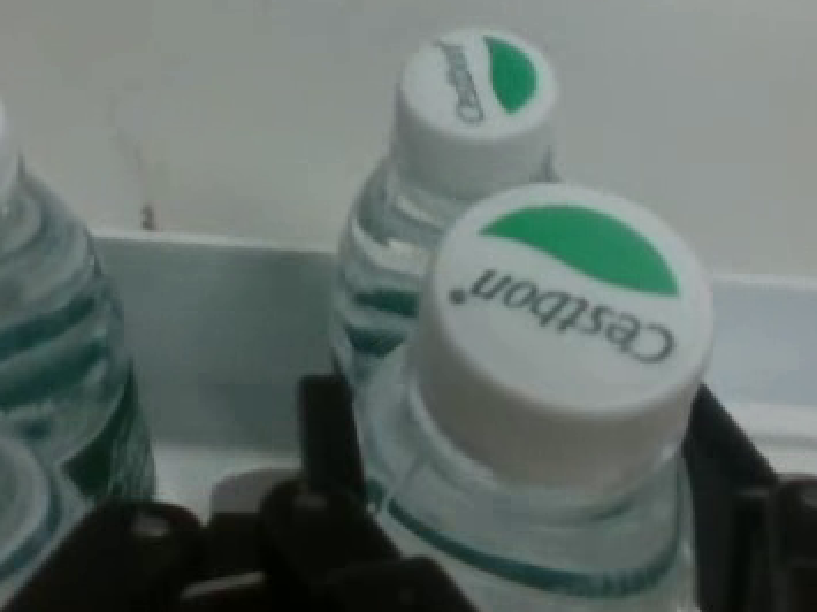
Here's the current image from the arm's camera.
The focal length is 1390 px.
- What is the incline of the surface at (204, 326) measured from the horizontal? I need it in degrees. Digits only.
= 86
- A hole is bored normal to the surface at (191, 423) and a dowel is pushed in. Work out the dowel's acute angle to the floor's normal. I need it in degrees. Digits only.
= 29
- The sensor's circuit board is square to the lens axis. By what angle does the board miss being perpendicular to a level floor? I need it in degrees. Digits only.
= 55
